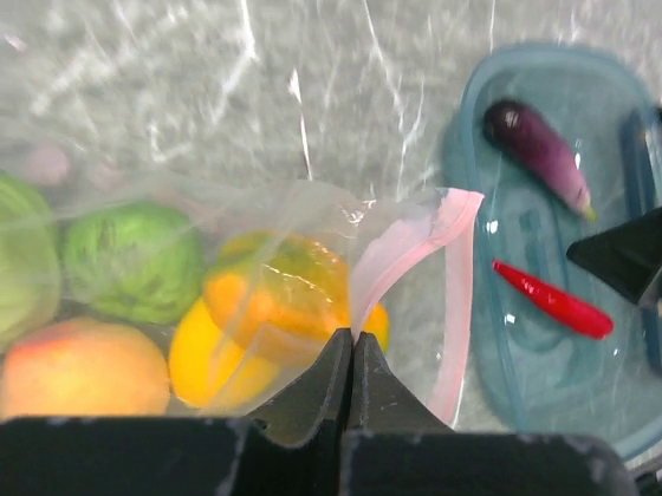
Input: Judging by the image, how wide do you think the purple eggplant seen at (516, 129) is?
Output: I'd say 4.0 cm.
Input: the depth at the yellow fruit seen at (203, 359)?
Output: Approximately 25.0 cm.
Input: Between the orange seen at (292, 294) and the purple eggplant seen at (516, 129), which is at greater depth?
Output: The more distant is the purple eggplant.
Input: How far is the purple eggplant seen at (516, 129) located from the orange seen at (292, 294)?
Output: Around 29.9 cm, point to point.
